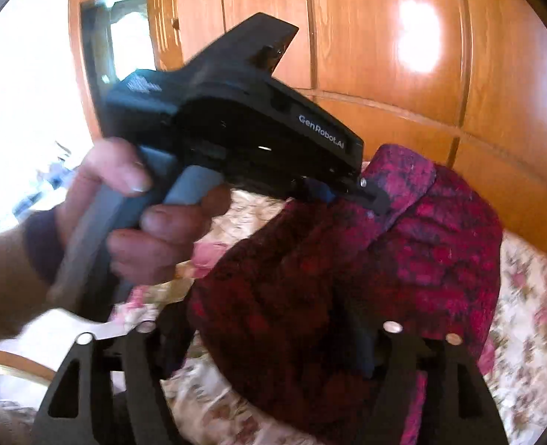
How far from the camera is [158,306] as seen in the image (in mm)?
222

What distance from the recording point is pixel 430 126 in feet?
1.33

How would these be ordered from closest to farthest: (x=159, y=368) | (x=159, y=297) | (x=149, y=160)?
(x=159, y=368)
(x=149, y=160)
(x=159, y=297)

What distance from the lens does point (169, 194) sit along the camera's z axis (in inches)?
3.64

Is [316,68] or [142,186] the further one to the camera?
[316,68]

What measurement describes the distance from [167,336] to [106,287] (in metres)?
0.04

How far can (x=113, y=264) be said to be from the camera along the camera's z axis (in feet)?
0.27

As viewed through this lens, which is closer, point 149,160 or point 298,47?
point 149,160

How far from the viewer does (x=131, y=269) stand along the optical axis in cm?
8.7

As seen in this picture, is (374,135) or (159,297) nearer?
(159,297)

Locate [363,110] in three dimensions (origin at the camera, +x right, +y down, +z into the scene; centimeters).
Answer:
(23.9, -29.6, 52.0)

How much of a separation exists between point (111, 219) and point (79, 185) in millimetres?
24

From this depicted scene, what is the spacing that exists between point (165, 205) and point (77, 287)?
0.06 metres

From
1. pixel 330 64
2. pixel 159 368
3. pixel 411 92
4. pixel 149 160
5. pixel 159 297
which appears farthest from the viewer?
pixel 330 64

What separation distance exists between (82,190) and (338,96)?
63.8 cm

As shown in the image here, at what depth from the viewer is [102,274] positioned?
0.261 ft

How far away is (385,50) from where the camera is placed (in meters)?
0.38

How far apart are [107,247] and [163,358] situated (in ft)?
0.17

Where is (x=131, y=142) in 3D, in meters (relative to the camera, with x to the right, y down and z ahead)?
(-0.060, -0.034, 0.079)

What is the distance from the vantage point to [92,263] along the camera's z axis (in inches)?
2.96

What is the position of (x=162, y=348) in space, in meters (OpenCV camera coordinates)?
(-0.041, 0.047, 0.068)

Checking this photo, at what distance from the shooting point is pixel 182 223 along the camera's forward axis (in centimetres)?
9.2
